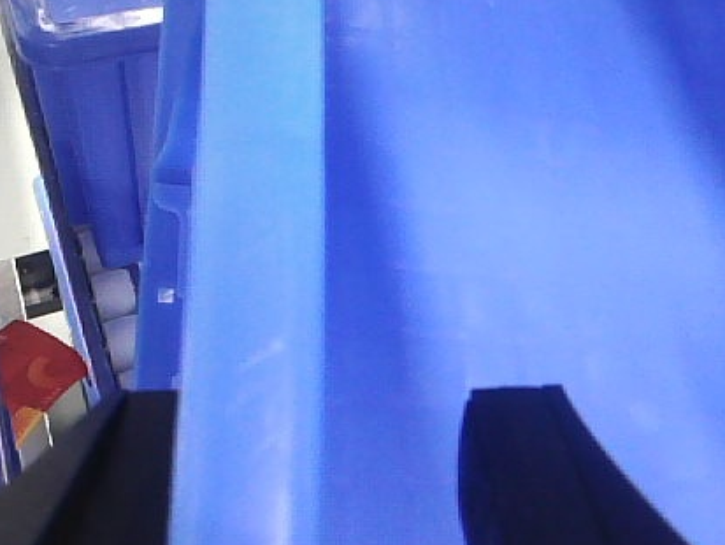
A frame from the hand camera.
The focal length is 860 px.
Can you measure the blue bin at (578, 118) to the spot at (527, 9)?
~4.8 cm

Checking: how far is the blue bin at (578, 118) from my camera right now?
~31.9 cm

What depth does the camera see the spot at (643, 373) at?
~29.4 cm

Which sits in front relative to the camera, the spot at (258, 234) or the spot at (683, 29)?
The spot at (258, 234)

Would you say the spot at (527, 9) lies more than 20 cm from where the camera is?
Yes

